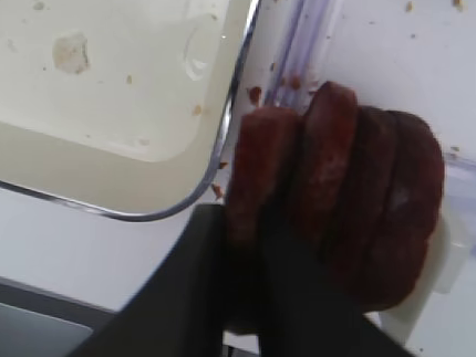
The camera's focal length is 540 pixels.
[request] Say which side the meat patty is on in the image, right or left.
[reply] Right
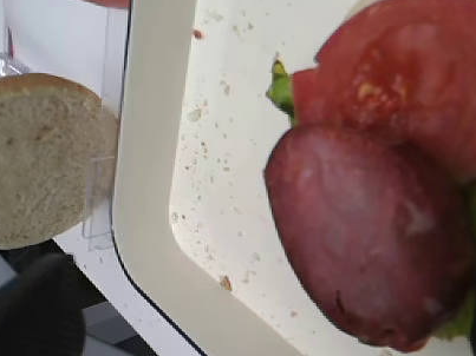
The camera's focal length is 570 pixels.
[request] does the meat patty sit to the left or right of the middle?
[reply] Right
